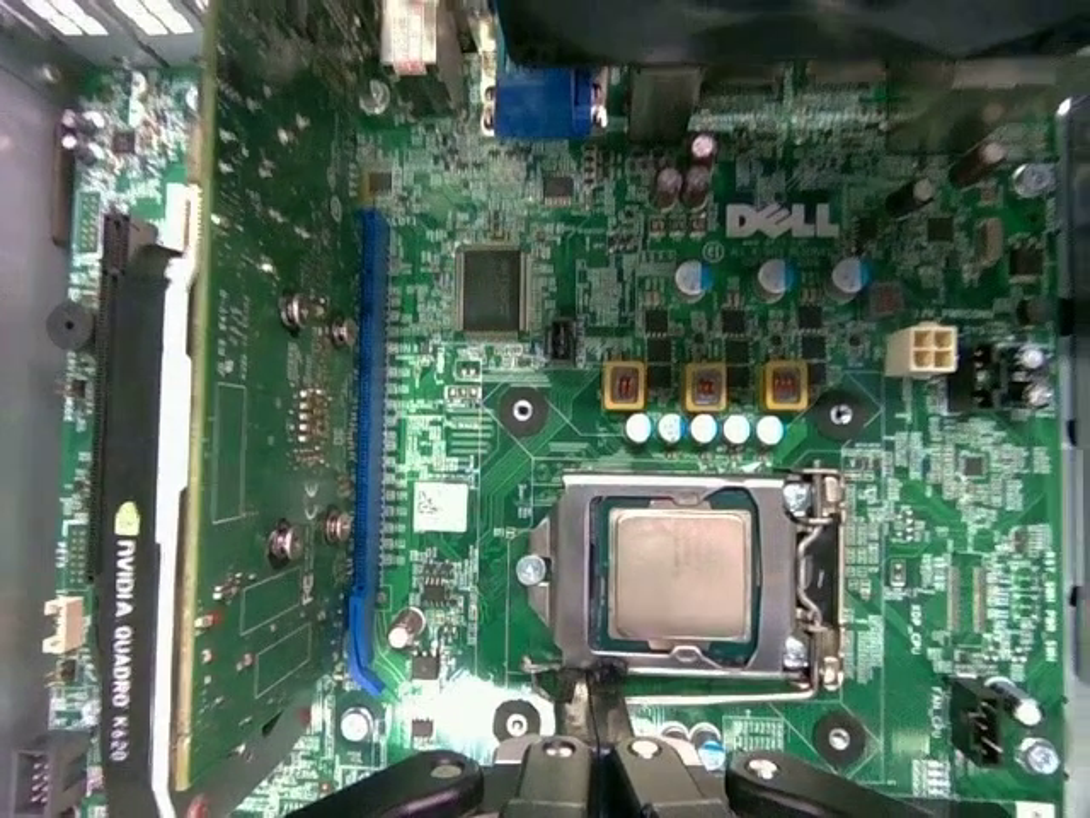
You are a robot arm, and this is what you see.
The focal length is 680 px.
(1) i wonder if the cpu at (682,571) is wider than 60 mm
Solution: No
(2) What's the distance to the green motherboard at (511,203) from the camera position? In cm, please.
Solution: Somewhere near 16.7 cm.
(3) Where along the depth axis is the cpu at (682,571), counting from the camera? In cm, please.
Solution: Around 15.5 cm.
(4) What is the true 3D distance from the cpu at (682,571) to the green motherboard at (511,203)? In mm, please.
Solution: Close to 97 mm.
